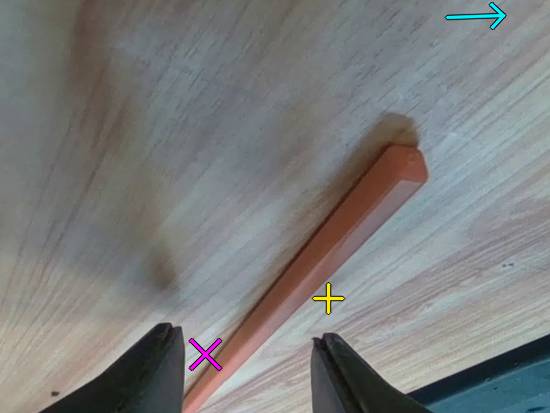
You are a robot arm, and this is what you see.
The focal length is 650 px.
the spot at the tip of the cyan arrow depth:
8.7 cm.
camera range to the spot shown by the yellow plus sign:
15.6 cm.
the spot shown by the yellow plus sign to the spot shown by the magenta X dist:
4.3 cm.
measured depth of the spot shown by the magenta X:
17.8 cm.
